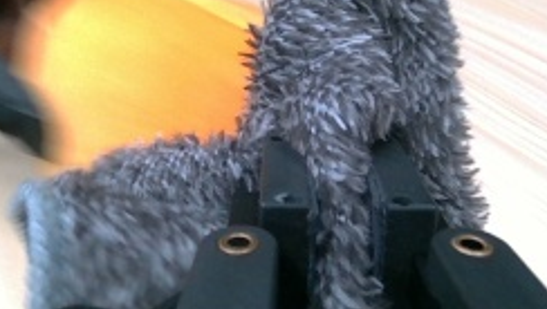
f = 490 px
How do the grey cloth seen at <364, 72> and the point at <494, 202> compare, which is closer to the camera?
The grey cloth seen at <364, 72>.
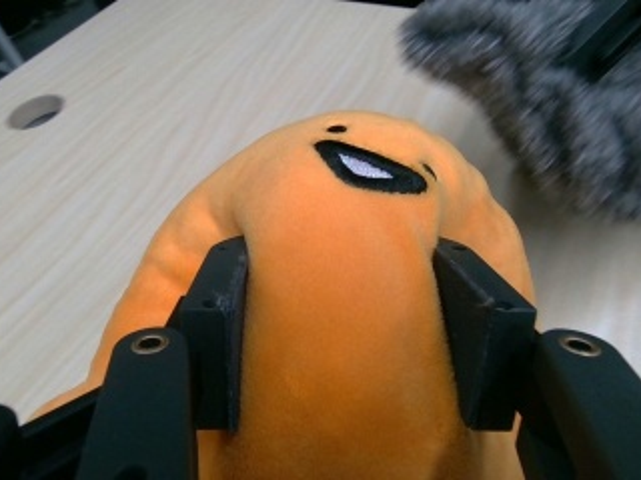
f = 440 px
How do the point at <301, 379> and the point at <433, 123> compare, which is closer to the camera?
The point at <301, 379>.
